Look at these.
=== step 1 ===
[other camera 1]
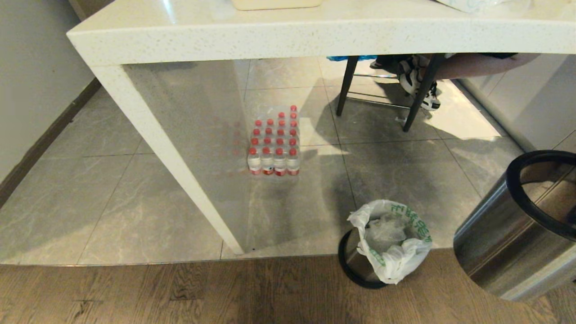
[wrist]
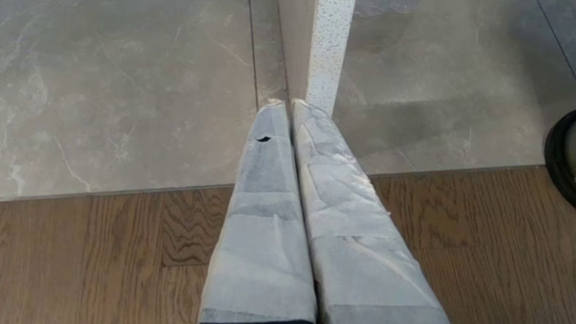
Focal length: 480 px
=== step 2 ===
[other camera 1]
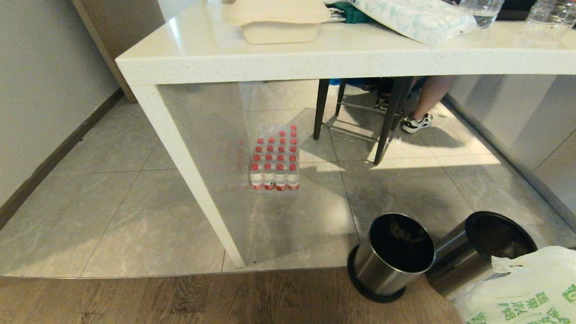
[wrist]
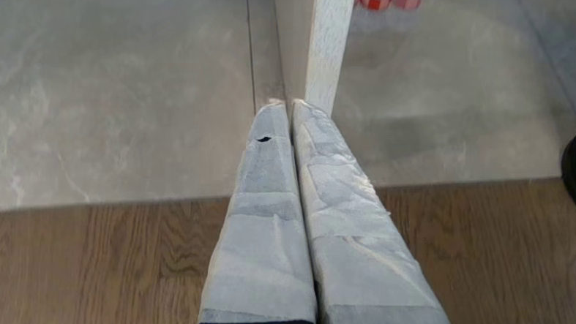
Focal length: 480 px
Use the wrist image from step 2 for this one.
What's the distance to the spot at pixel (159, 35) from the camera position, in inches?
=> 39.2
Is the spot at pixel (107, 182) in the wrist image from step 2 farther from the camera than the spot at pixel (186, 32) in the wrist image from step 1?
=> no
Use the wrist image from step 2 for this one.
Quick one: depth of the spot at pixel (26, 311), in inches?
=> 27.6
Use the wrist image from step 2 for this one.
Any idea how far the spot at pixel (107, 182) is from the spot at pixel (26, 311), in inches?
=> 9.4
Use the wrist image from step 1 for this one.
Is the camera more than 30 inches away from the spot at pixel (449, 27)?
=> yes
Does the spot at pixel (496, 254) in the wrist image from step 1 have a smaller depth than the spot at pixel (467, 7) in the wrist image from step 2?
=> yes
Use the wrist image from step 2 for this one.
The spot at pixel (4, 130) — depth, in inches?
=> 33.8
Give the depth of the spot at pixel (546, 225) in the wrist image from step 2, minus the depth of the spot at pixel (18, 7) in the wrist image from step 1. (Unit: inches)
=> -5.9
